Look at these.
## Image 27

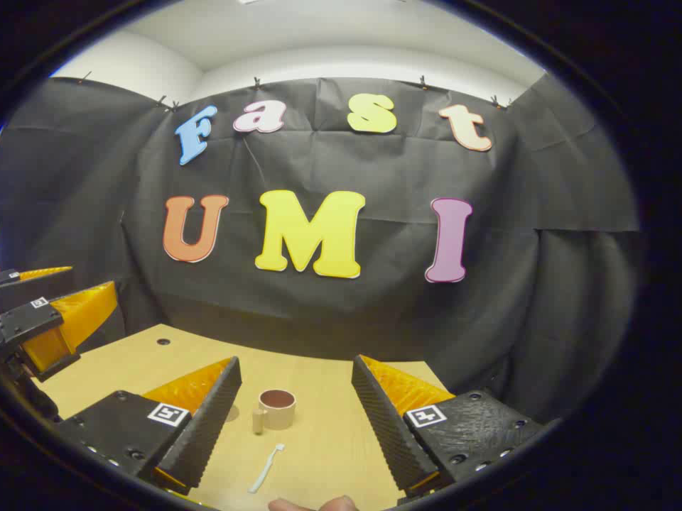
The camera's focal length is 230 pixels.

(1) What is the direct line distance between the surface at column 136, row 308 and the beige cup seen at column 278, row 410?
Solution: Just about 93.4 cm.
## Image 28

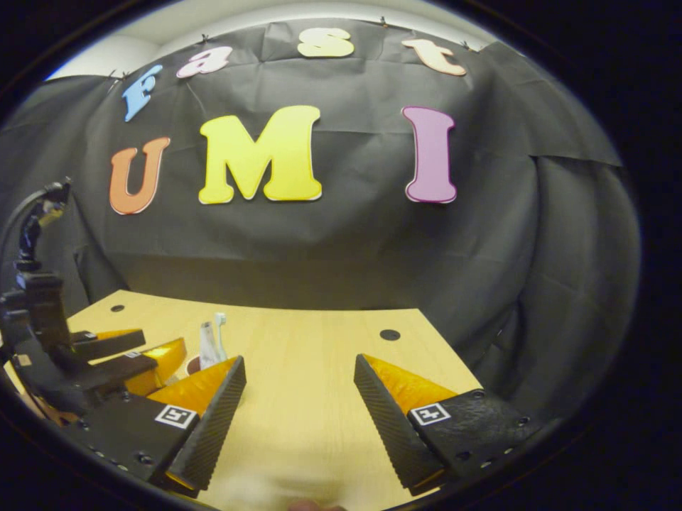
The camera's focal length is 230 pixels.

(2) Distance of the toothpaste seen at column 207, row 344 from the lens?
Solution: 26.4 cm or so.
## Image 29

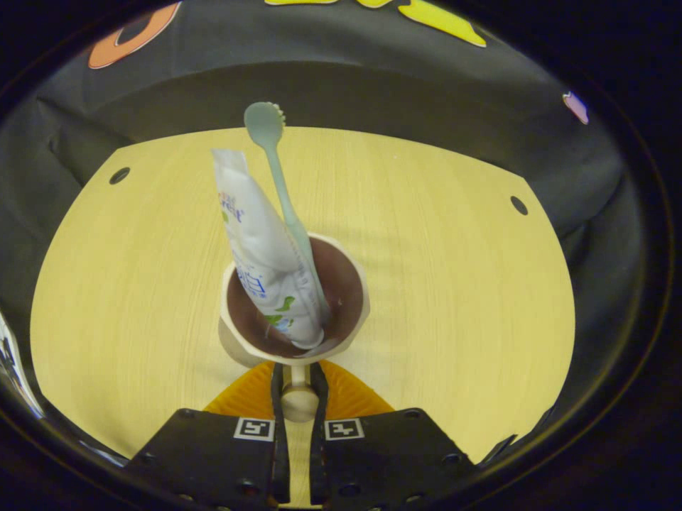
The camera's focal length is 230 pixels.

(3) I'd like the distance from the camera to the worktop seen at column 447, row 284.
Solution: Looks like 24.5 cm.
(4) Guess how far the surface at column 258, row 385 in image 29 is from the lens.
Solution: Roughly 9.7 cm.
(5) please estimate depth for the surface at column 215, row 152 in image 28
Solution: That's 52.2 cm.
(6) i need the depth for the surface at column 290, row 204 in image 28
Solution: Looks like 55.2 cm.
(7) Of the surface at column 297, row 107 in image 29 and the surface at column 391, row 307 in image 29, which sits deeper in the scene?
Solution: Probably the surface at column 297, row 107 in image 29.
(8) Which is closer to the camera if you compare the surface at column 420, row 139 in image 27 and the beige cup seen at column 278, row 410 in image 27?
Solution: I'd say the beige cup seen at column 278, row 410 in image 27.
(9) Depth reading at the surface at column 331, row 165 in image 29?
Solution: About 31.1 cm.
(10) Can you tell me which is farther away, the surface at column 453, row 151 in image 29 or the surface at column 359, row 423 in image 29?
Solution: The surface at column 453, row 151 in image 29 is the farther one.
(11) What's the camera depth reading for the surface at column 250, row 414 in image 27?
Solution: Looks like 37.3 cm.
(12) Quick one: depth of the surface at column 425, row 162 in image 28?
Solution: Its depth is about 52.3 cm.
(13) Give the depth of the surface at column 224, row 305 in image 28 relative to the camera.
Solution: I'd estimate 61.0 cm.
